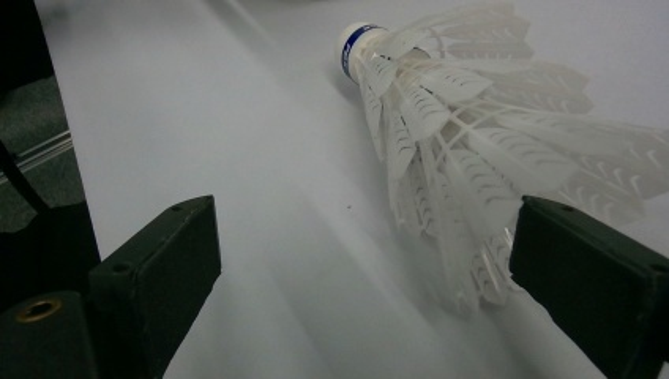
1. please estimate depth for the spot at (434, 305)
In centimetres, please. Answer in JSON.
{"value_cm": 11.1}
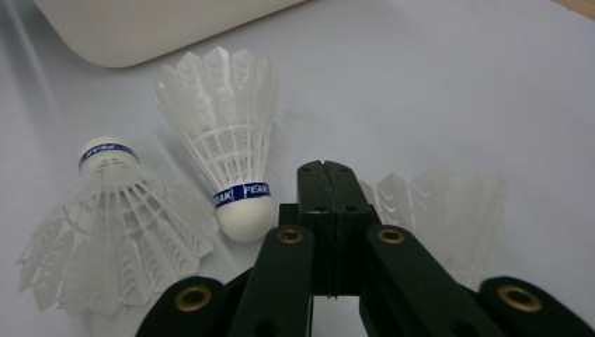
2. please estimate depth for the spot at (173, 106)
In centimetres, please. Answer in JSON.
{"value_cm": 13.3}
